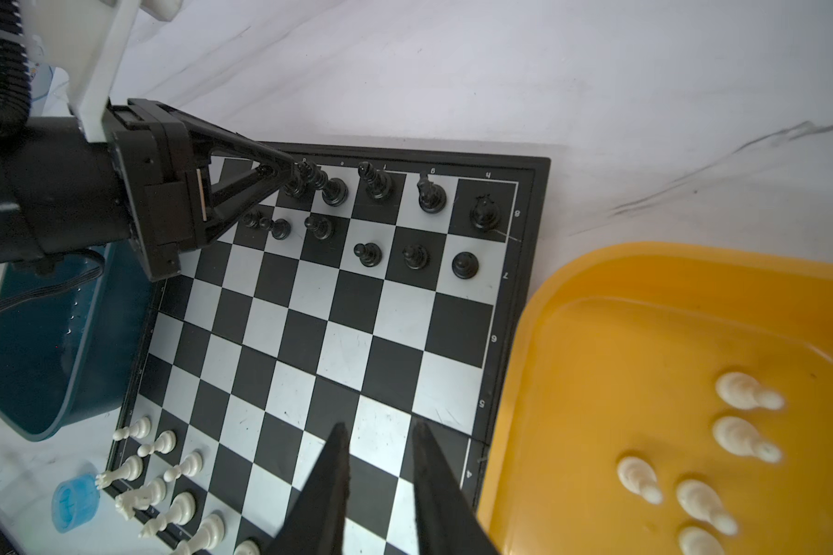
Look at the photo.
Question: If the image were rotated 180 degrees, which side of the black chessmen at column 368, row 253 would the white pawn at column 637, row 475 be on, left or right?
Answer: left

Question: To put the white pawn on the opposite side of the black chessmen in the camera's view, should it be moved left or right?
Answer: left

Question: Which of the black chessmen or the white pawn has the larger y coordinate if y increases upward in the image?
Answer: the black chessmen

